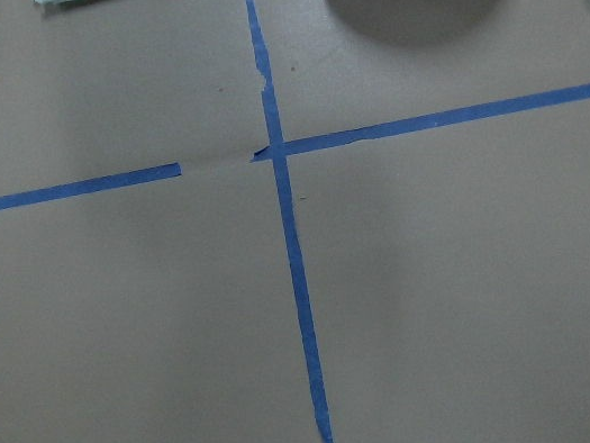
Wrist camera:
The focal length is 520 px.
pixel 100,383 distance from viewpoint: 36 centimetres
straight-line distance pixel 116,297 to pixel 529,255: 29 centimetres
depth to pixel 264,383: 36 centimetres
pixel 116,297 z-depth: 37 centimetres
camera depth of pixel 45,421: 36 centimetres
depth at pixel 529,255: 36 centimetres
